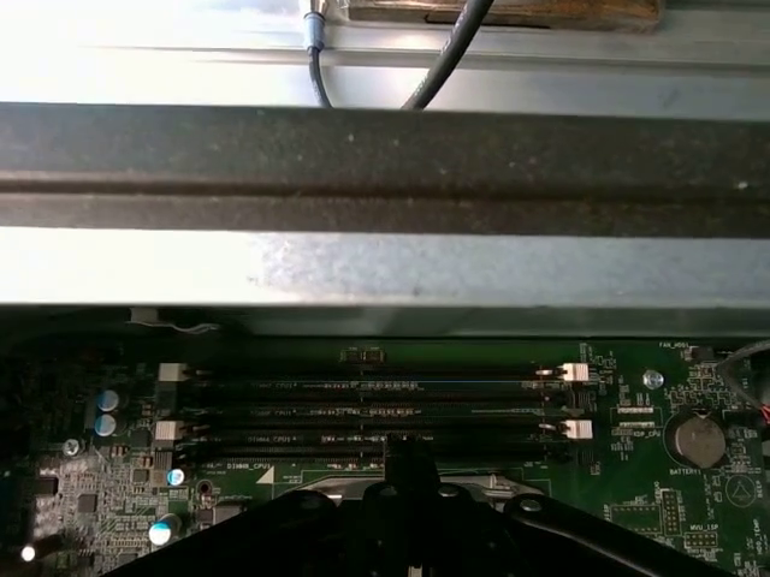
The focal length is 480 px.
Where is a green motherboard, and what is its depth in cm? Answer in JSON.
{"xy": [209, 441], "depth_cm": 18.2}
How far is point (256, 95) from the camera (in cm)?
23.2
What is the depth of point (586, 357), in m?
0.197
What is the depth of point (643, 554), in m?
0.084
